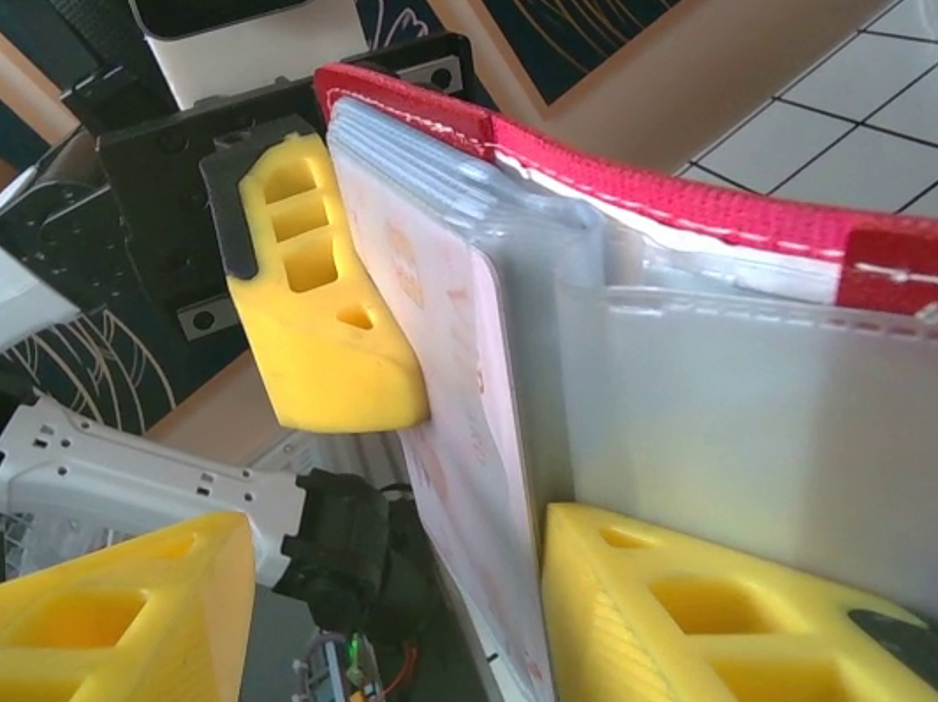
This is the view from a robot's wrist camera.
Question: The pale credit card located at (476, 370), relative to the gripper: left side or right side?
Answer: Right.

Question: Teleop check: in the wrist view, should I jog up or down to line up with the pale credit card located at (476, 370), and how far (mm)?
Answer: 25 mm up.

